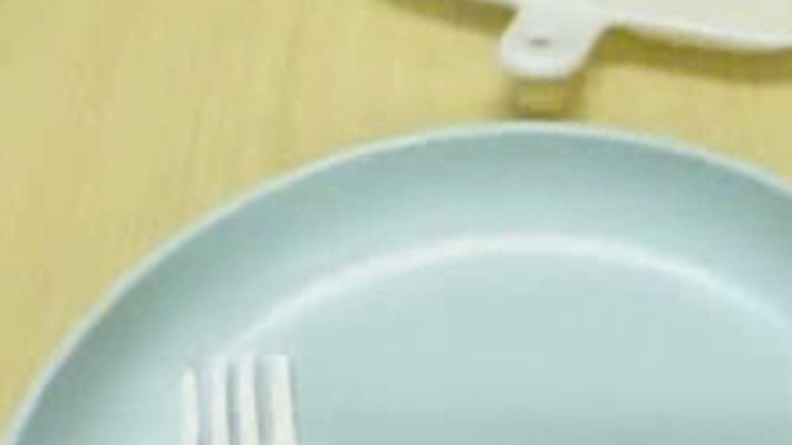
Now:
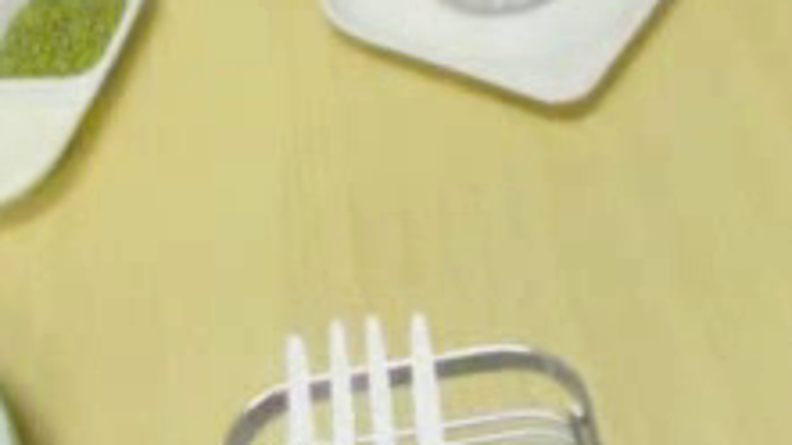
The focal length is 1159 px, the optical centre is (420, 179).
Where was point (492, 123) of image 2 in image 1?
out of view
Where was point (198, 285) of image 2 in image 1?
out of view
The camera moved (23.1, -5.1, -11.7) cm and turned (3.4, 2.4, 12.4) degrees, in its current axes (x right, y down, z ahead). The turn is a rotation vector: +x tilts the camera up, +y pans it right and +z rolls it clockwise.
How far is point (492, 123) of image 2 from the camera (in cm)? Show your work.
In image 1: out of view, so can't triangulate
Depth ≈ 41.1 cm
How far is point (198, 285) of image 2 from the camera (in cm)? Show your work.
In image 1: out of view, so can't triangulate
Depth ≈ 38.2 cm
